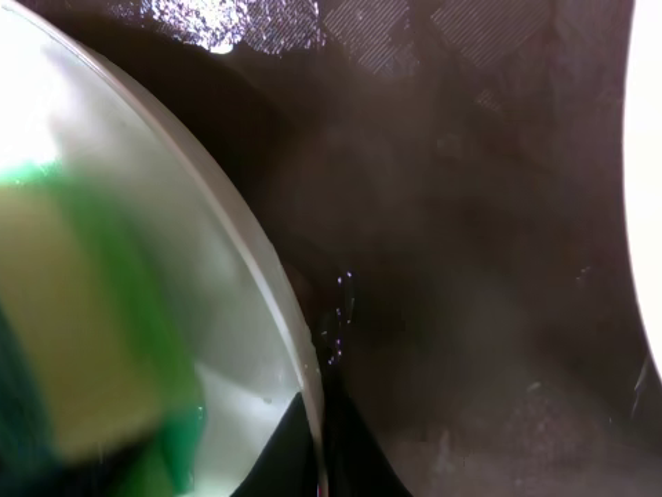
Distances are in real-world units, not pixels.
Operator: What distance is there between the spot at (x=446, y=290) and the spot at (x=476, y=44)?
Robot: Roughly 4.2 centimeters.
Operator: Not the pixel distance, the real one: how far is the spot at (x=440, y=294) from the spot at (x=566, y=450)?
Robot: It's about 3.8 centimeters.
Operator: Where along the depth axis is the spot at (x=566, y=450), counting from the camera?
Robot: Its depth is about 8.5 centimeters.
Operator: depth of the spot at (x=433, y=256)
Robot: Its depth is about 8.2 centimeters.
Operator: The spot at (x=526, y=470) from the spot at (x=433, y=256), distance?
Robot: About 4.7 centimeters.
